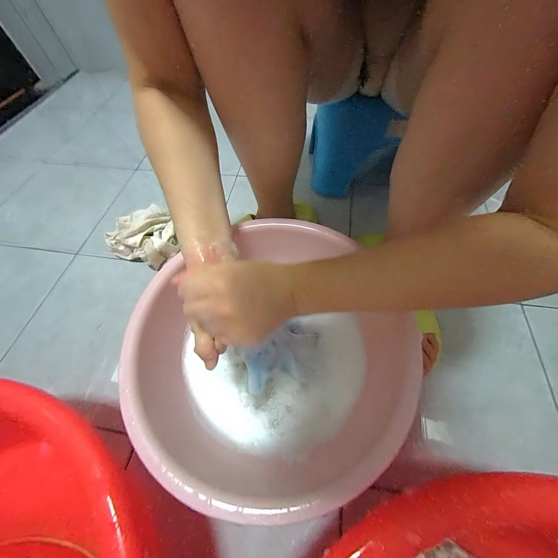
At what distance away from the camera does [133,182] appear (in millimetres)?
669

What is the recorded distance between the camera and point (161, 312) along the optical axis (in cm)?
33.6

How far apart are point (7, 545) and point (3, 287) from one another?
444 millimetres

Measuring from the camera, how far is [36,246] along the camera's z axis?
550 mm

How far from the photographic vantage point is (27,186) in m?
0.69

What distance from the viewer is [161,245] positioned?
1.637 feet

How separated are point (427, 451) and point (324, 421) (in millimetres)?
146

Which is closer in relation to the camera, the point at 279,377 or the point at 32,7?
the point at 279,377

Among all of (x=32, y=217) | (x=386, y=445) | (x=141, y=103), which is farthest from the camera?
(x=32, y=217)

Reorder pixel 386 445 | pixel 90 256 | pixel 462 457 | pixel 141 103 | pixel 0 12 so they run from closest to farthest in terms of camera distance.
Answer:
pixel 386 445, pixel 141 103, pixel 462 457, pixel 90 256, pixel 0 12

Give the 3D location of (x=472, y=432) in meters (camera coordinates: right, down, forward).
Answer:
(0.265, 0.210, 0.333)

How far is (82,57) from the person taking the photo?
3.319 ft

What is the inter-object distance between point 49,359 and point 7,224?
1.388 feet

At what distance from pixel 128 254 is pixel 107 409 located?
1.002ft

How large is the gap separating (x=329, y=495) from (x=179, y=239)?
0.28 meters

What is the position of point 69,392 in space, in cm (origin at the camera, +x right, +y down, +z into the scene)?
(-33.9, 18.3, 39.4)

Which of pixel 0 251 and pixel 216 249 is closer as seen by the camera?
pixel 216 249

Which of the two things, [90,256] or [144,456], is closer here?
[144,456]

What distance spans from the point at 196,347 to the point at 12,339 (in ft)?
1.45

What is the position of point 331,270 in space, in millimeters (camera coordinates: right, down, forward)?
(52, -8, 242)

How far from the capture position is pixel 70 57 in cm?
98.7

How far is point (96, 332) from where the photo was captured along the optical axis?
1.492 feet

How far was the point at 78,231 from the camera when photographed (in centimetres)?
57.6
